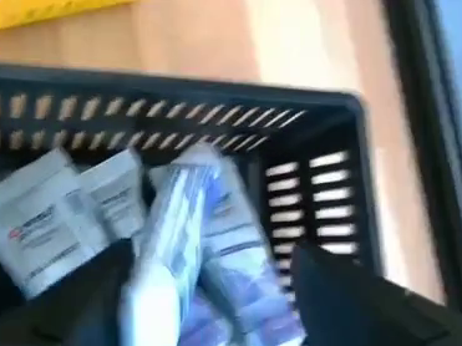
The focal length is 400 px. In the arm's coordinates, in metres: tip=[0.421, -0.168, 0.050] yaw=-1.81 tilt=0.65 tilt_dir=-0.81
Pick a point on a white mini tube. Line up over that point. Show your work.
White mini tube: at (161, 284)
Spot straight below the gripper: (147, 259)
Offset right in the picture ≈ -0.020 m (measured in the arm's xy plane; from this camera angle, the point appears right of the landing spot)
Offset up in the picture ≈ -0.006 m
Picture right, in the arm's axes = (cos(yaw), sin(yaw)) = (cos(-1.81), sin(-1.81)) = (-0.237, -0.972)
Picture up, in the arm's axes = (-sin(yaw), cos(yaw)) = (0.972, -0.237)
Move = offset right × picture right + offset up × picture up = -0.020 × (-0.237, -0.972) + (-0.006) × (0.972, -0.237) = (-0.001, 0.021) m
Target = tip + move = (0.421, -0.168) + (-0.001, 0.021) = (0.420, -0.147) m
Distance to move = √((-0.001)² + 0.021²) = 0.021 m
Lined up before moving (within 0.02 m)? 0.021 ≥ 0.02, so no
